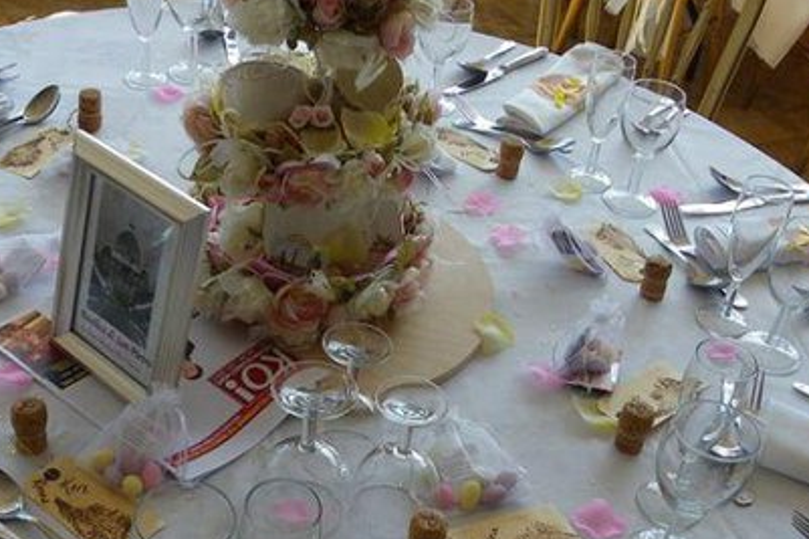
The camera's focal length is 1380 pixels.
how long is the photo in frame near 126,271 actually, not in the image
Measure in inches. about 7.3 in
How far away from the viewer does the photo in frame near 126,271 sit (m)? about 1.023 m
